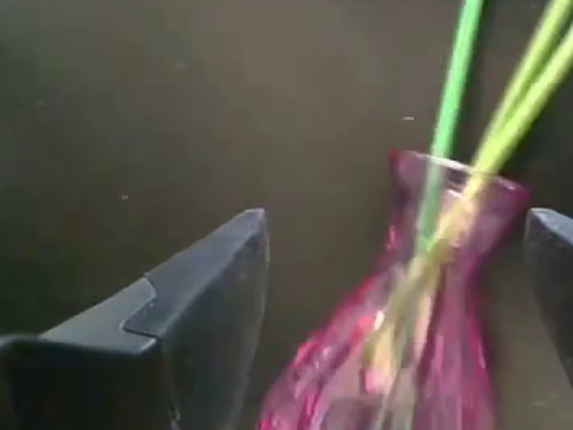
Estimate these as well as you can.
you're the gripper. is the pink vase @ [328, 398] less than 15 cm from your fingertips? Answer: Yep.
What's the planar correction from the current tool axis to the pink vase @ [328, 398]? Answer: 1.9 cm to the left / 6.3 cm down.
